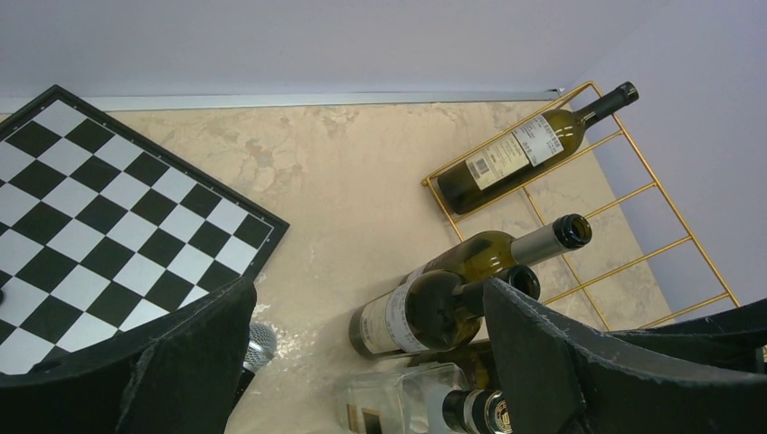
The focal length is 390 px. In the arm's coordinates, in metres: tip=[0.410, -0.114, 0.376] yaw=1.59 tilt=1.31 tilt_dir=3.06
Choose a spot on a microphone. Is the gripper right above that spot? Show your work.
Microphone: pixel (262, 344)
Where the gripper would land: (269, 361)
Error right in the image ≈ -0.011 m
Error up in the image ≈ 0.016 m
Image right, in the arm's axes = (cos(yaw), sin(yaw)) = (cos(1.59), sin(1.59)) = (-0.019, 1.000)
Image up, in the arm's axes = (-sin(yaw), cos(yaw)) = (-1.000, -0.019)
Move = error right × image right + error up × image up = -0.011 × (-0.019, 1.000) + 0.016 × (-1.000, -0.019) = (-0.016, -0.011) m
New position = tip + move = (0.410, -0.114) + (-0.016, -0.011) = (0.394, -0.125) m
Distance to move = √((-0.016)² + (-0.011)²) = 0.019 m
Lined up (within 0.02 m)? 0.019 < 0.02, so yes
